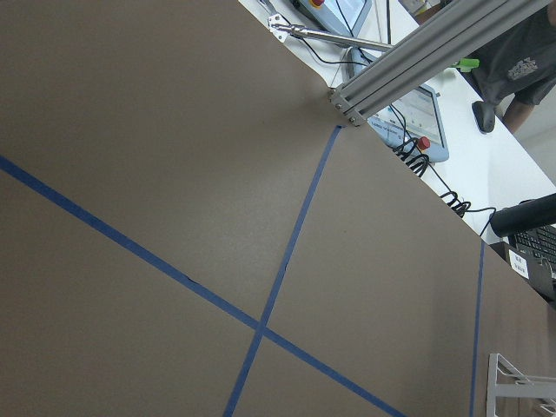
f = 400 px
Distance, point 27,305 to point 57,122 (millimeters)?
They're about 169 millimeters apart.
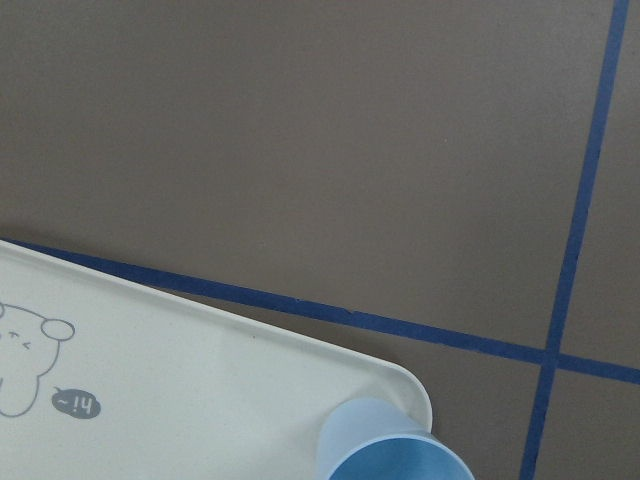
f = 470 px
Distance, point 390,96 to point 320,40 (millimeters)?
They're about 55 millimeters apart.
